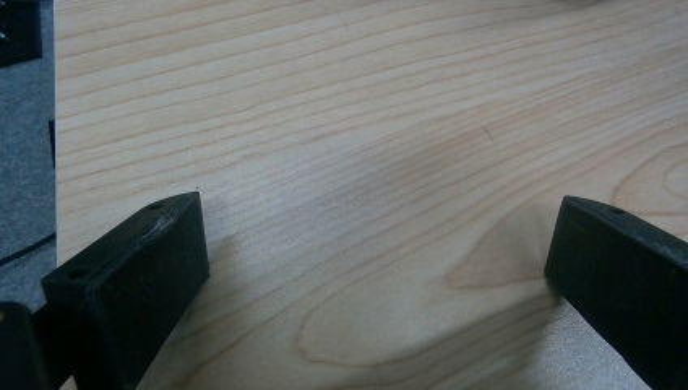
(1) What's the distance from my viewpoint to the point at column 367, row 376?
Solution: approx. 8.6 cm
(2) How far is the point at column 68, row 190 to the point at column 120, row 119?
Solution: approx. 2.8 cm
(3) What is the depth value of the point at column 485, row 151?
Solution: approx. 11.3 cm
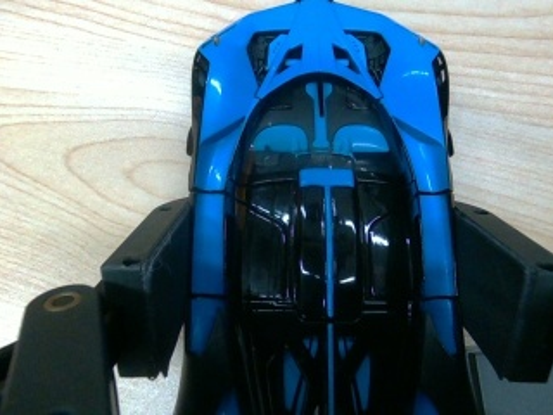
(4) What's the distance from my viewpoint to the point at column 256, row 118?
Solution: approx. 8.6 cm
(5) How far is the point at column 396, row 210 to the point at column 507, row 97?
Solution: approx. 7.3 cm
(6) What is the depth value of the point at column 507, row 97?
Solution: approx. 12.0 cm
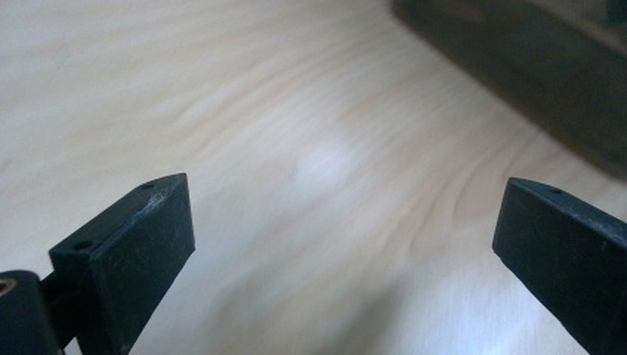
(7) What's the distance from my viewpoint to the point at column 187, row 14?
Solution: approx. 20.5 cm
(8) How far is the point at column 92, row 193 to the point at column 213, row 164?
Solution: approx. 5.0 cm
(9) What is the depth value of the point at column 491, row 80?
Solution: approx. 20.0 cm
